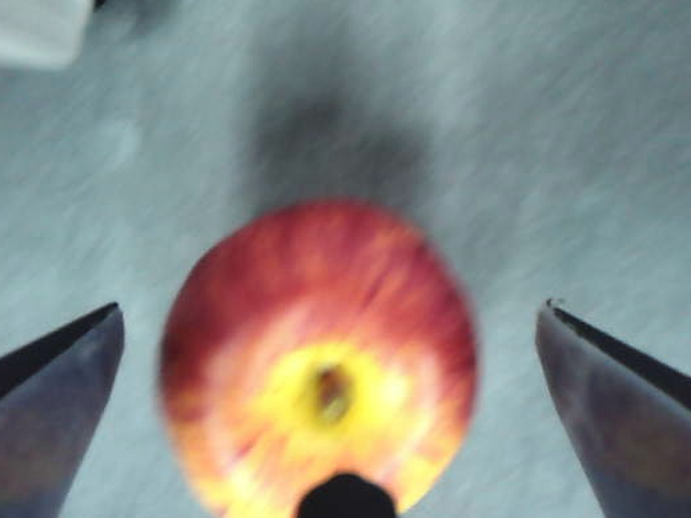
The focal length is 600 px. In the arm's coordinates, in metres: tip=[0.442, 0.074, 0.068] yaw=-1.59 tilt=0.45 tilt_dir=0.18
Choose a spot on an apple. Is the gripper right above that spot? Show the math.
Apple: pixel (317, 361)
Going straight down, the gripper lands at: (337, 318)
Error right in the image ≈ -0.004 m
Error up in the image ≈ -0.008 m
Image right, in the arm's axes = (cos(yaw), sin(yaw)) = (cos(-1.59), sin(-1.59)) = (-0.019, -1.000)
Image up, in the arm's axes = (-sin(yaw), cos(yaw)) = (1.000, -0.019)
Move = error right × image right + error up × image up = -0.004 × (-0.019, -1.000) + (-0.008) × (1.000, -0.019) = (-0.008, 0.004) m
Target = tip + move = (0.442, 0.074) + (-0.008, 0.004) = (0.434, 0.078) m
Length of the move = √((-0.008)² + 0.004²) = 0.009 m
Lined up (within 0.02 m)? 0.009 < 0.02, so yes
